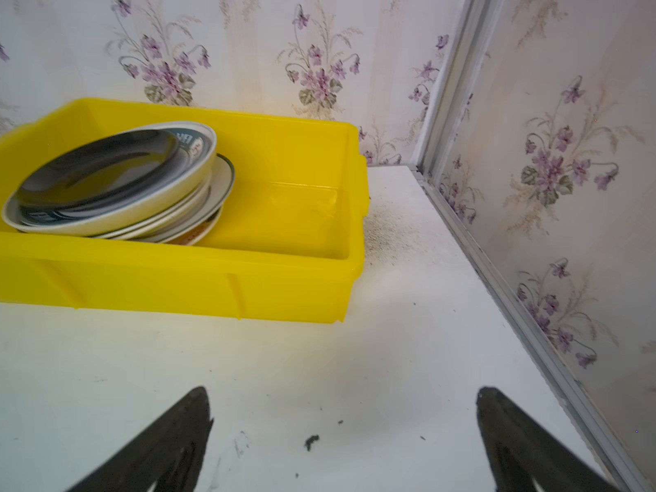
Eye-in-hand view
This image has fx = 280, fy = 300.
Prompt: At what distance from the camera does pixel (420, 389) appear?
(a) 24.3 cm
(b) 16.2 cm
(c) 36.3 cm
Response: a

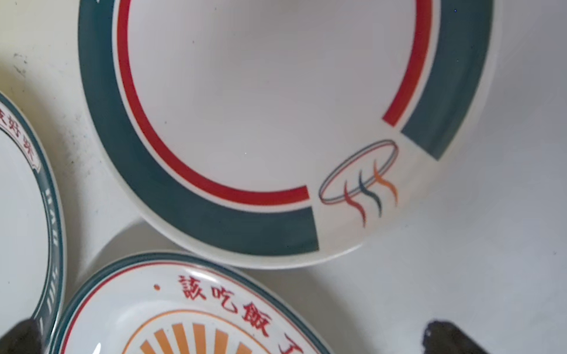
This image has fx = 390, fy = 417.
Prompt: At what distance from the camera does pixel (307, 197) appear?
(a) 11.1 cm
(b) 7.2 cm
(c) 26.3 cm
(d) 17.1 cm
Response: d

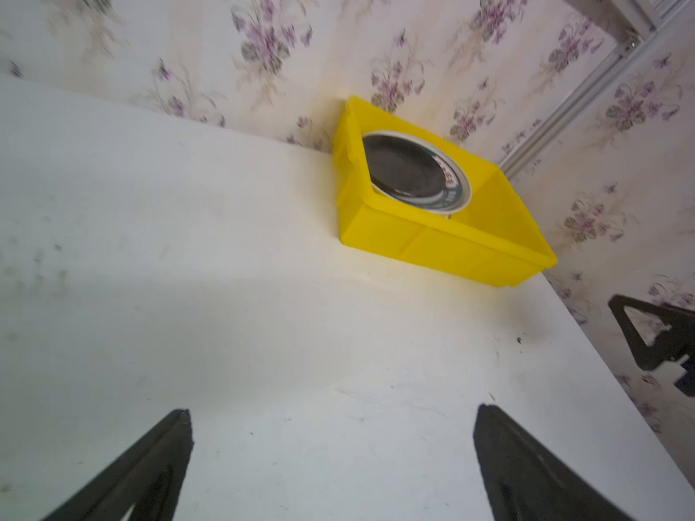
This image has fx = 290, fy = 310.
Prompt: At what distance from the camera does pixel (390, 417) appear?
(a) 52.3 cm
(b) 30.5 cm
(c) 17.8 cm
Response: b

